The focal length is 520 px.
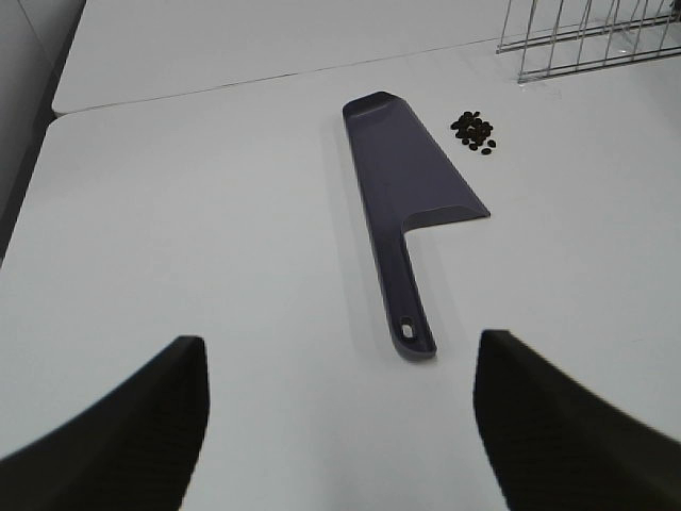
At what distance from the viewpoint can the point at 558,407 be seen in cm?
8.5

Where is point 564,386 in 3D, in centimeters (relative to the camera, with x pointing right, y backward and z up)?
(3.9, -9.2, -2.7)

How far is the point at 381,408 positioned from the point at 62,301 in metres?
0.30

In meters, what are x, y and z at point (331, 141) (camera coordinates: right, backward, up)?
(-0.008, -0.588, 0.102)

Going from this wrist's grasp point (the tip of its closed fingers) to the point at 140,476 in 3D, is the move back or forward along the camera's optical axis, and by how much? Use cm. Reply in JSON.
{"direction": "back", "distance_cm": 3.7}

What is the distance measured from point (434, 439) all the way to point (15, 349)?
347mm

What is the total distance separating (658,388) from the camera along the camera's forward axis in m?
0.38

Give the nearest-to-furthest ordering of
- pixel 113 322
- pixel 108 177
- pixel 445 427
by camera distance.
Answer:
pixel 445 427
pixel 113 322
pixel 108 177

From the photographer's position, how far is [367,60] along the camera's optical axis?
689 millimetres

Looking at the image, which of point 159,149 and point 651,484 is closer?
point 651,484

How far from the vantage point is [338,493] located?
346 millimetres

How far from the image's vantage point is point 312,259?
1.570 ft

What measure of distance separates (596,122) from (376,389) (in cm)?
39.1

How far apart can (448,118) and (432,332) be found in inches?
11.04

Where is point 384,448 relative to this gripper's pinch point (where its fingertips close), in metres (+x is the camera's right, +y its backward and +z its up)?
(0.032, -0.242, -0.117)

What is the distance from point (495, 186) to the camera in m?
0.52

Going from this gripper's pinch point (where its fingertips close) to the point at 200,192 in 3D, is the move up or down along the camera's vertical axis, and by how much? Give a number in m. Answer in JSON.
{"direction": "up", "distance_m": 0.074}

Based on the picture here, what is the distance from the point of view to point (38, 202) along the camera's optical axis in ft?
1.82

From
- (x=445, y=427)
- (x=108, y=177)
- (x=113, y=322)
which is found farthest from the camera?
(x=108, y=177)

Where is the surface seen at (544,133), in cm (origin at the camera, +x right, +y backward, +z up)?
(22.2, -57.1, 10.6)

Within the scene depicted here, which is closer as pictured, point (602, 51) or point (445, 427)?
point (445, 427)

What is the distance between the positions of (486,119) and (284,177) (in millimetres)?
237

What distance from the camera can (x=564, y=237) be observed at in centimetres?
47.4

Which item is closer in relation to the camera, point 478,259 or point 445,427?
point 445,427

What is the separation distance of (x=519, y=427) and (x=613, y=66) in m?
0.67

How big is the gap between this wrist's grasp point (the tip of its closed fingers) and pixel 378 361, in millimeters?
295

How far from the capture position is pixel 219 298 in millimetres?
459
